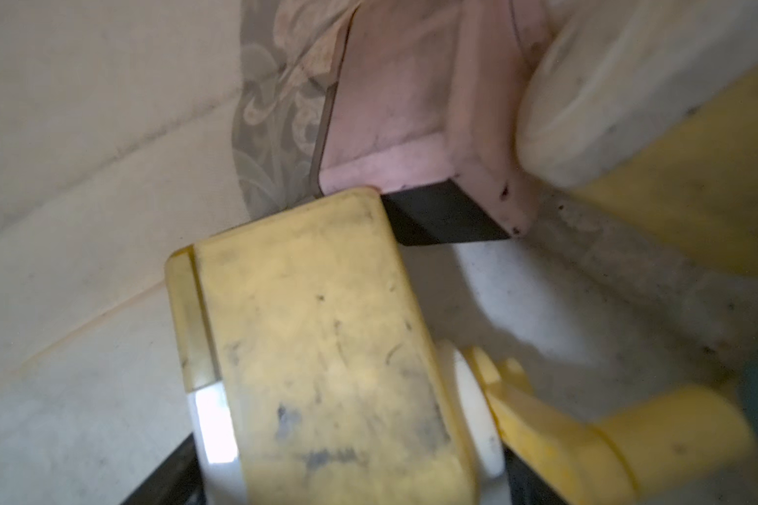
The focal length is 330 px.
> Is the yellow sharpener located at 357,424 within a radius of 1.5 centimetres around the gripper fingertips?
No.
